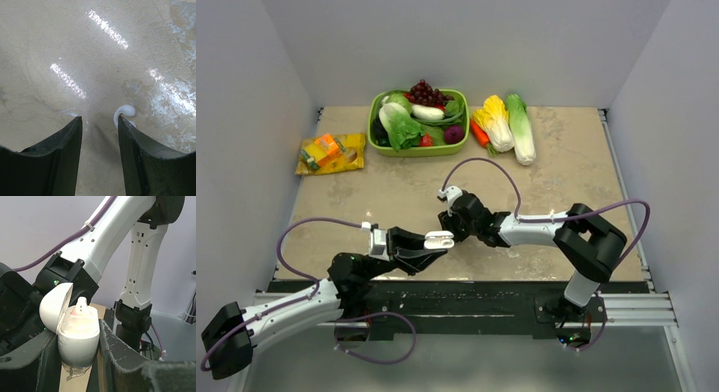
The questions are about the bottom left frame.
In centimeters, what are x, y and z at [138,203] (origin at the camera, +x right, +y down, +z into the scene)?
(6.2, -14.0, 29.2)

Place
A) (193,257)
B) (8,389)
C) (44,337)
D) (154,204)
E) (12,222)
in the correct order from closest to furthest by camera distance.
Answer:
(8,389), (44,337), (154,204), (193,257), (12,222)

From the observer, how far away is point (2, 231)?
2.563 feet

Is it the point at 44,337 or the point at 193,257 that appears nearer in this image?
the point at 44,337

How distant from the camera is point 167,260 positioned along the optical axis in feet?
2.384

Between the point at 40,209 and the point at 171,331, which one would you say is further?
the point at 40,209

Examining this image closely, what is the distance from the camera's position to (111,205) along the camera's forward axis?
0.286 m

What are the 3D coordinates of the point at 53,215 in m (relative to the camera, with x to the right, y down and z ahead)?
(-0.175, -0.304, 0.727)

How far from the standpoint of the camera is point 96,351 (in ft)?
0.368

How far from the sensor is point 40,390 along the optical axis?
6.7 centimetres

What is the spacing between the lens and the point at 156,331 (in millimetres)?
652

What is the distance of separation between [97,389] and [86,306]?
337 millimetres

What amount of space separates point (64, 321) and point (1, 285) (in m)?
0.110

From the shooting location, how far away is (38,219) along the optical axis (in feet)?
2.433

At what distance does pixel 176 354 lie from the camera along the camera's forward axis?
1.846 feet

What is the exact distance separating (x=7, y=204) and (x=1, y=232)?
117 mm

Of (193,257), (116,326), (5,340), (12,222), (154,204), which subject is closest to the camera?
(5,340)

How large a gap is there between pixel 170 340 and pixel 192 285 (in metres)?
0.255

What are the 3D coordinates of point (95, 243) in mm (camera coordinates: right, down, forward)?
(-4, -71, 265)

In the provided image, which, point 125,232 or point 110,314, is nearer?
point 125,232

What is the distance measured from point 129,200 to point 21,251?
2.101 feet

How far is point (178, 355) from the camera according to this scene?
1.835 feet

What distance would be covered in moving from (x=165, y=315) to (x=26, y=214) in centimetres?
69.7
